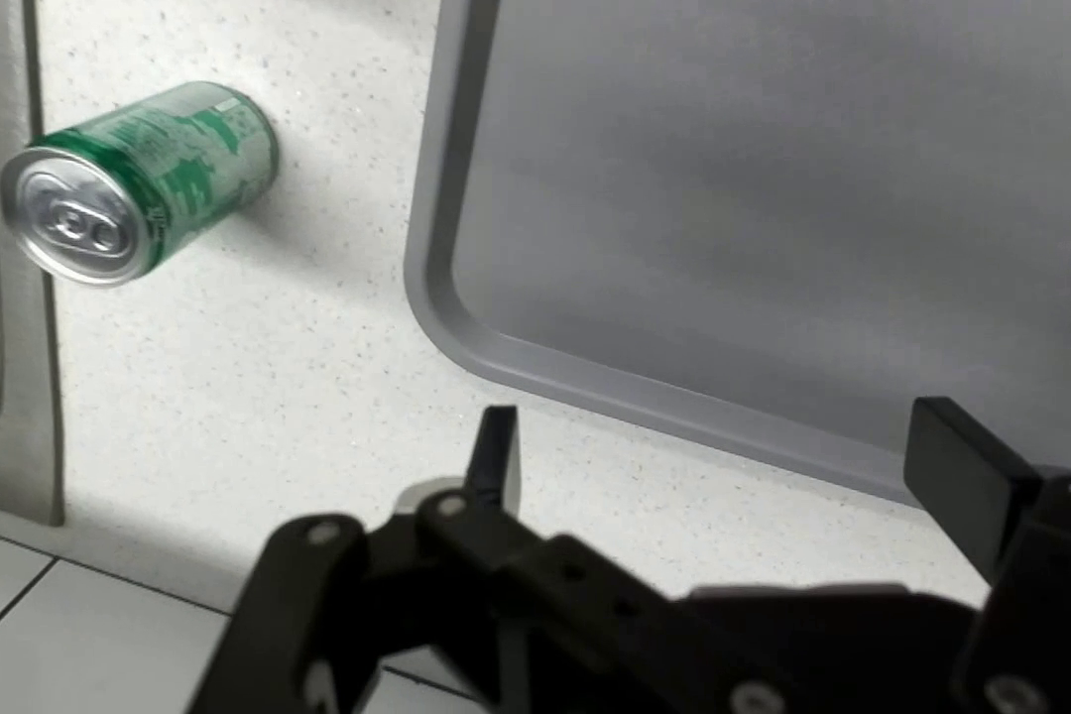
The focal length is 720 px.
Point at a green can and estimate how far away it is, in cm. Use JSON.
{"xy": [132, 179], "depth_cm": 25.6}
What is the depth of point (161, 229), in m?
0.267
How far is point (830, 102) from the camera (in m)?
0.299
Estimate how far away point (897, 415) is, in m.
0.373
